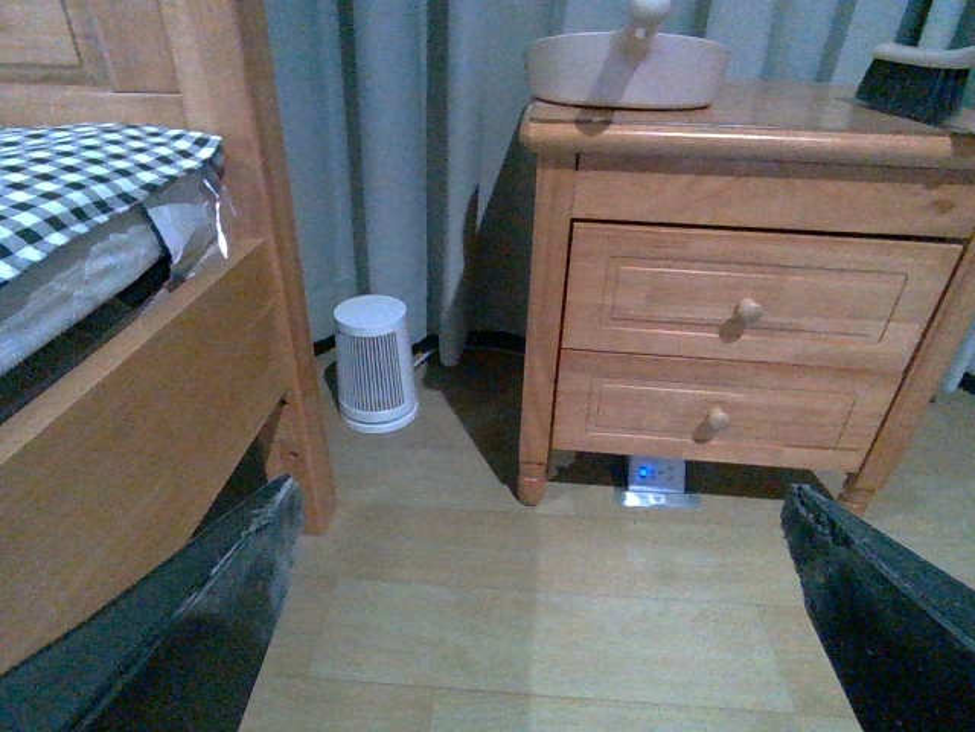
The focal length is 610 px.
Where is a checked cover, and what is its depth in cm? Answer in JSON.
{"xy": [84, 168], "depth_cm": 40.7}
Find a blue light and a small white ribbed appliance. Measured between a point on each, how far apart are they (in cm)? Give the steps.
Blue light: at (643, 471), depth ≈ 87.8 cm
Small white ribbed appliance: at (374, 363), depth ≈ 91.9 cm
Gap in the image plane ≈ 42.6 cm
Depth gap = 91.9 - 87.8 = 4.1 cm
Straight-line distance = sqrt(gap in the image plane^2 + depth gap^2) = sqrt(42.6^2 + 4.1^2) = 42.8 cm
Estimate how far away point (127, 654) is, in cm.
6.2
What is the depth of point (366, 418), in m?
0.969
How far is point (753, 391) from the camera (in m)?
0.698
